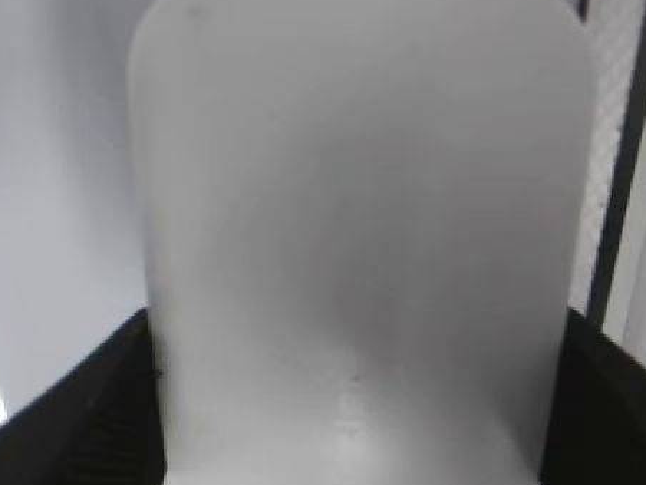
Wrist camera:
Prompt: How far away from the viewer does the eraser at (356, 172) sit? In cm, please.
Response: ~8.7 centimeters

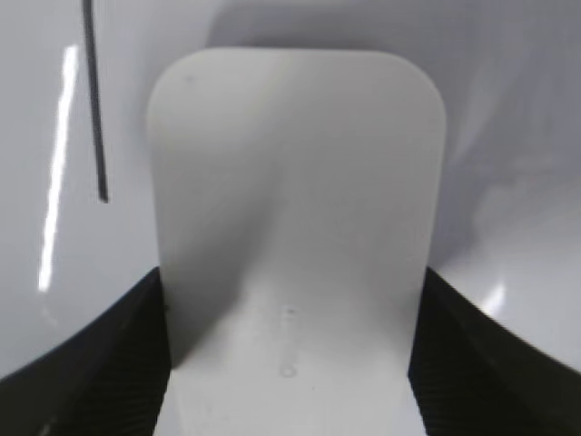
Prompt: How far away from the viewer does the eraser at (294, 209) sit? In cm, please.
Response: ~9.1 centimeters

